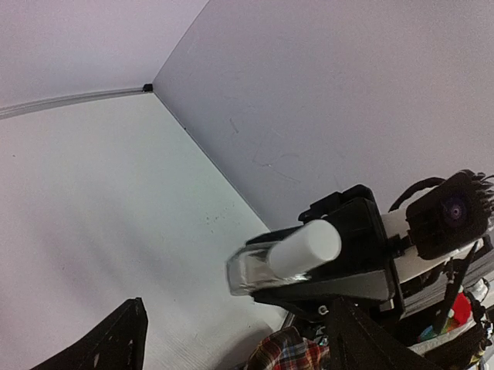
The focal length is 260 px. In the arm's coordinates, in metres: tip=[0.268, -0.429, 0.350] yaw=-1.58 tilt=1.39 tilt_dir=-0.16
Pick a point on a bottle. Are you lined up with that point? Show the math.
Bottle: at (255, 270)
Going straight down, the gripper lands at: (87, 363)
Error right in the image ~ 0.005 m
Error up in the image ~ 0.021 m
Image right, in the arm's axes = (cos(yaw), sin(yaw)) = (cos(-1.58), sin(-1.58)) = (-0.009, -1.000)
Image up, in the arm's axes = (-sin(yaw), cos(yaw)) = (1.000, -0.009)
Move = error right * image right + error up * image up = 0.005 * (-0.009, -1.000) + 0.021 * (1.000, -0.009) = (0.021, -0.005) m
New position = tip + move = (0.268, -0.429) + (0.021, -0.005) = (0.289, -0.434) m
Length of the move = sqrt(0.021**2 + (-0.005)**2) = 0.022 m
Lined up (within 0.02 m)? 0.022 >= 0.02, so no
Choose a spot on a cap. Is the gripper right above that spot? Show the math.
Cap: at (305, 247)
Going straight down, the gripper lands at: (87, 363)
Error right in the image ~ -0.001 m
Error up in the image ~ 0.012 m
Image right, in the arm's axes = (cos(yaw), sin(yaw)) = (cos(-1.58), sin(-1.58)) = (-0.009, -1.000)
Image up, in the arm's axes = (-sin(yaw), cos(yaw)) = (1.000, -0.009)
Move = error right * image right + error up * image up = -0.001 * (-0.009, -1.000) + 0.012 * (1.000, -0.009) = (0.012, 0.001) m
New position = tip + move = (0.268, -0.429) + (0.012, 0.001) = (0.280, -0.428) m
Length of the move = sqrt(0.012**2 + 0.001**2) = 0.012 m
Lined up (within 0.02 m)? 0.012 < 0.02, so yes
